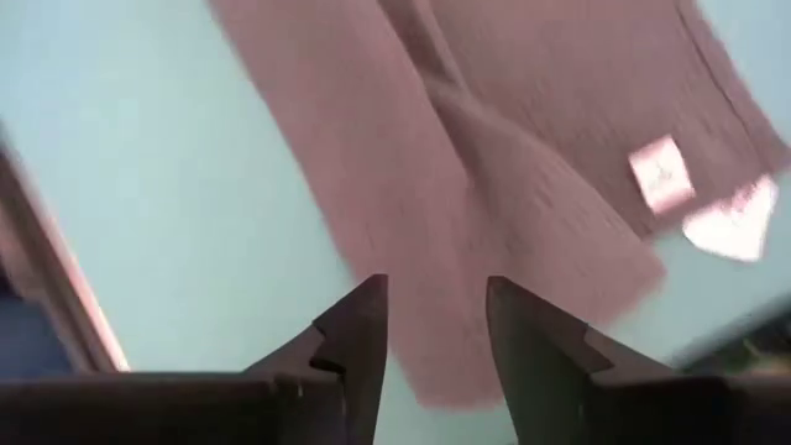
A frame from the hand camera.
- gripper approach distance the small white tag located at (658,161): 13.6 centimeters
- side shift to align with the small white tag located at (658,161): 14.2 centimeters to the right
